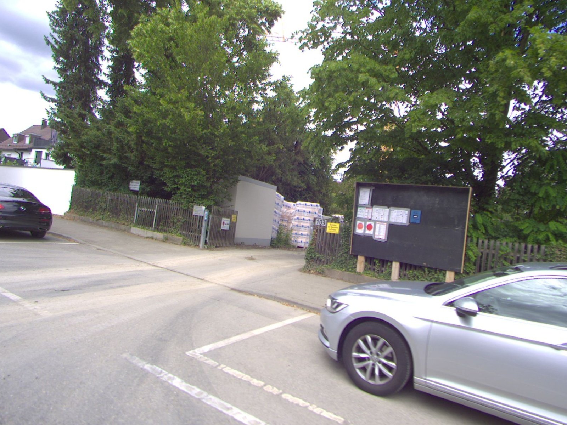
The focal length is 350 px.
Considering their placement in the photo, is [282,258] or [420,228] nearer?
[420,228]

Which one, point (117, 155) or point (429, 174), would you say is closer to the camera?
point (429, 174)

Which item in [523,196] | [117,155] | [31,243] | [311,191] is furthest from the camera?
[311,191]

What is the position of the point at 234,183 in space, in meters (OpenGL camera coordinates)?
(-1.79, 1.01, -13.08)

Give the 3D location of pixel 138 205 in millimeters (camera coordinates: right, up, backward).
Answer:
(-5582, 252, -13759)

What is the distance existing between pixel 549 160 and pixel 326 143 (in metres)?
4.88

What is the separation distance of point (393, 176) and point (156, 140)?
27.6 feet

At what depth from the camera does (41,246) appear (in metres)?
9.24

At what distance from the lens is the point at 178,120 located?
35.1 feet

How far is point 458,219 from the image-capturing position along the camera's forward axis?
7182mm

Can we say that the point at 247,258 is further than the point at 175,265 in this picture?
Yes

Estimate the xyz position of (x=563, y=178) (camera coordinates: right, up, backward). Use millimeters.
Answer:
(5651, 663, -6830)

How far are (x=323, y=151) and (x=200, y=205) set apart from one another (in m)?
5.05

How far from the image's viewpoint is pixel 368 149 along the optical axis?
1003 centimetres

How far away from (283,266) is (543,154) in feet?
21.4

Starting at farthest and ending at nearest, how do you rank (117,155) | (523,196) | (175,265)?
(117,155) → (175,265) → (523,196)

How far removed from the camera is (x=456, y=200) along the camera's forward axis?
7223 mm

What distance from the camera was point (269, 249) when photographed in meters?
14.4

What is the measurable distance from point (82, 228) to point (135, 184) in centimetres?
252

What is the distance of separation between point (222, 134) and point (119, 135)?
448 centimetres

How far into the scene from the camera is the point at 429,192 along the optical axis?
759 cm

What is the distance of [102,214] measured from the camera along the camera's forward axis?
15064mm

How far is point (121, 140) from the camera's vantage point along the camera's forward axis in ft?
44.0
